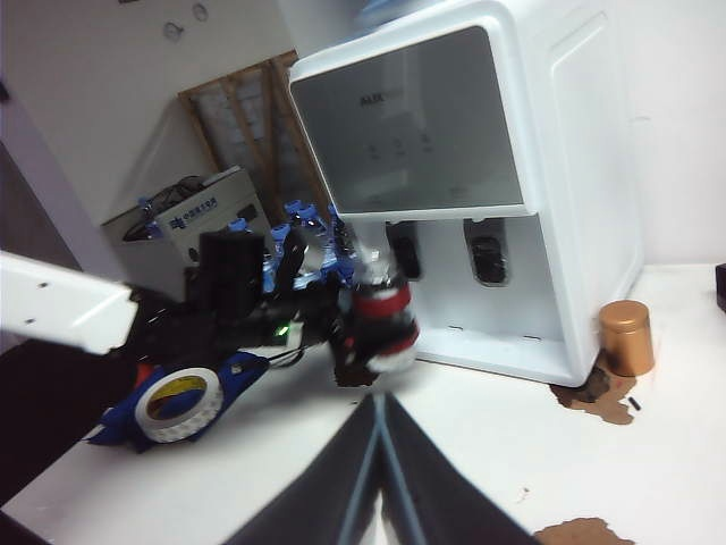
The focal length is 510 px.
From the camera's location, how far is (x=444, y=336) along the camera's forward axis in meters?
0.67

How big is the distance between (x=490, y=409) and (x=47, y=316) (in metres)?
0.44

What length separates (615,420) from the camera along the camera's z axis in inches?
19.28

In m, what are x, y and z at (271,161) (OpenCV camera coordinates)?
(-0.490, -0.547, 2.586)

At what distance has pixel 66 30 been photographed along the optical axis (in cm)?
232.5

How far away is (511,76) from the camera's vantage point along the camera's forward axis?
15.63 inches

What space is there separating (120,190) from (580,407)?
2.48 metres

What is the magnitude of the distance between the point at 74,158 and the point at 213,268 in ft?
7.39

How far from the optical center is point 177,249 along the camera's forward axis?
6.962 ft

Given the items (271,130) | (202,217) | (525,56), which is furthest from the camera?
(271,130)

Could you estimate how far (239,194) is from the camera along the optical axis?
2428 millimetres

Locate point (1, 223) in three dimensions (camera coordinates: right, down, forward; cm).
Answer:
(-209.4, -27.3, 294.5)

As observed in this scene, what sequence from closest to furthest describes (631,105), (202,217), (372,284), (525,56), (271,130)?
(525,56) → (372,284) → (631,105) → (202,217) → (271,130)

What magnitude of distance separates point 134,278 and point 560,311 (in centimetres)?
235.2

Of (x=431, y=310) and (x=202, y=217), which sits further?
(x=202, y=217)

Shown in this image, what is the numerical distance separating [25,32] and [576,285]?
8.537 feet

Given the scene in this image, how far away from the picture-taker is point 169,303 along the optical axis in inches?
19.49

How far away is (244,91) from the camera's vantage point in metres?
2.48

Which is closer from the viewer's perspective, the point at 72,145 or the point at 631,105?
the point at 631,105

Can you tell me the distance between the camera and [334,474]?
7.5 centimetres

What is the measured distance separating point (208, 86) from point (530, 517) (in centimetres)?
259.4

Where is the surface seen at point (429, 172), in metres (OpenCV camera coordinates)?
(0.057, -0.094, 0.488)

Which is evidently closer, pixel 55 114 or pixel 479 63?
pixel 479 63
